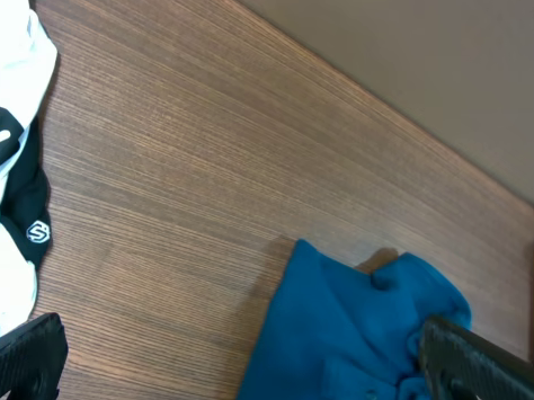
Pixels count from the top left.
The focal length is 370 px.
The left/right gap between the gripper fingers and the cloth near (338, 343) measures 0.091 meters to the right.
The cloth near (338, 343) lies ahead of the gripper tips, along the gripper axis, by 0.188 meters.
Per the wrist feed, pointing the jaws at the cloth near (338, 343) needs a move down.
